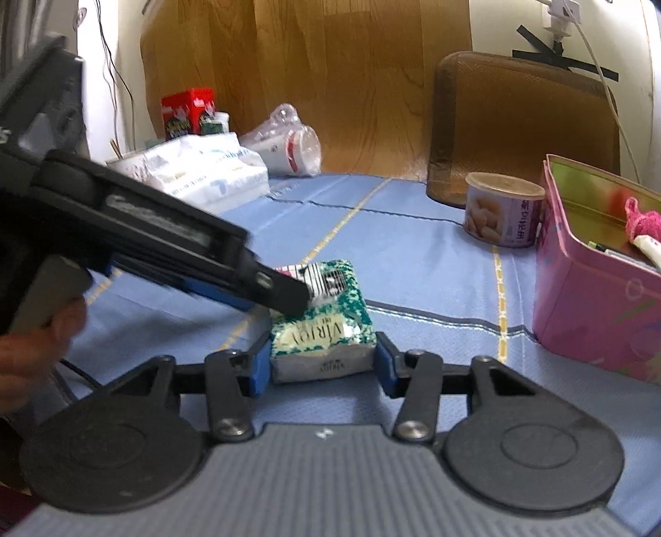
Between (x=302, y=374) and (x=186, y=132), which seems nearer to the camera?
(x=302, y=374)

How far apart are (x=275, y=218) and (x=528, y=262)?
26.6 centimetres

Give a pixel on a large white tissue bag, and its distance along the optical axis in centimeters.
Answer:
(206, 174), 33.8 centimeters

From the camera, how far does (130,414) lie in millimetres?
53

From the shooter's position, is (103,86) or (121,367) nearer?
(121,367)

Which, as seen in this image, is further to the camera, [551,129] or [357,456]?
[551,129]

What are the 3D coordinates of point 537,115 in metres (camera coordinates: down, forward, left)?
(-0.245, 0.369, -0.356)

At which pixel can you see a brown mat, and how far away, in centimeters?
(520, 123), 38.8 centimeters

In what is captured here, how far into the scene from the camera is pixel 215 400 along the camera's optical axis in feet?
0.22

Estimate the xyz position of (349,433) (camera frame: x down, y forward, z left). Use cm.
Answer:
(3.4, 5.6, -0.6)

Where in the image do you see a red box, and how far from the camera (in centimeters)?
(186, 110), 50.0 centimeters

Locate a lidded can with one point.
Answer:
[501,215]

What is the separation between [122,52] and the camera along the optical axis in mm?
600

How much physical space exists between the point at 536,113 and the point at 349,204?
365 millimetres

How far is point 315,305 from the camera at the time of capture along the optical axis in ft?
0.48

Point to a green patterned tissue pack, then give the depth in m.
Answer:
(330, 313), 0.140 m

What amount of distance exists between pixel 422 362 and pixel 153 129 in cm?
87.6

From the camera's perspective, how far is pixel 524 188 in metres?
0.25

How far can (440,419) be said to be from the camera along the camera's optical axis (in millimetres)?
122

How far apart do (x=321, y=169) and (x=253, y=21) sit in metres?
0.36

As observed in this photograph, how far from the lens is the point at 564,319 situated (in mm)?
134

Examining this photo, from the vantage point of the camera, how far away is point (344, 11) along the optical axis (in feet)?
1.38

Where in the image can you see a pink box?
(586, 313)
